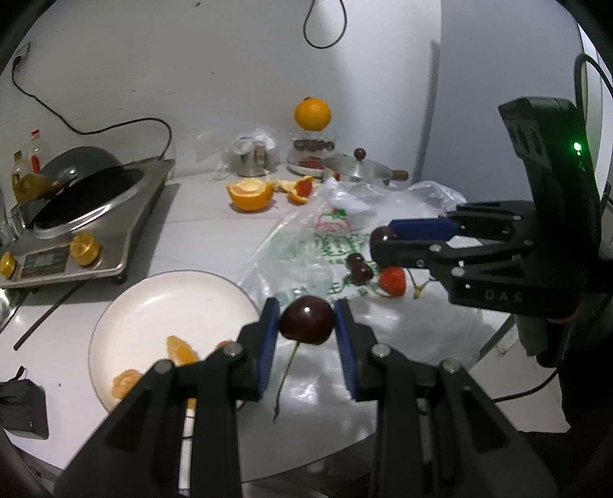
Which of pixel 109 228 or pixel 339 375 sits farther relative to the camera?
pixel 109 228

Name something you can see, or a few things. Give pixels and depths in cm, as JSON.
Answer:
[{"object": "bench", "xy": [199, 237], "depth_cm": 35.7}, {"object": "round white ceramic plate", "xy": [154, 307], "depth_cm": 22.0}]

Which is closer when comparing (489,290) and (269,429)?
(489,290)

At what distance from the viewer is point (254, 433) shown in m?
0.14

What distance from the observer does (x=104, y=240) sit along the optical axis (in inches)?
8.18

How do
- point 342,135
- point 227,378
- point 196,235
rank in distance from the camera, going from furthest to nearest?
point 342,135 > point 196,235 > point 227,378

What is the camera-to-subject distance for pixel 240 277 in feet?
0.85

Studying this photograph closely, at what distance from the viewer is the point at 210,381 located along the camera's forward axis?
0.06m

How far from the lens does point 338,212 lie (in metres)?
0.32

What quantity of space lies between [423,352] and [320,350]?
0.369ft

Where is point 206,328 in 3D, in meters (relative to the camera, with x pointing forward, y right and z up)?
(0.216, -0.101, -0.083)

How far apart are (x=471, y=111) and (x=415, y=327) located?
613 millimetres

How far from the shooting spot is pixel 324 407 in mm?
165

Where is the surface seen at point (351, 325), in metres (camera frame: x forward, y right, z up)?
(0.097, 0.020, -0.034)

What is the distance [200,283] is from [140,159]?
1.749ft

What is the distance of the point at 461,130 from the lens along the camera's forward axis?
0.50m

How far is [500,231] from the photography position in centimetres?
13.1

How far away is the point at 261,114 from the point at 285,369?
0.65 m
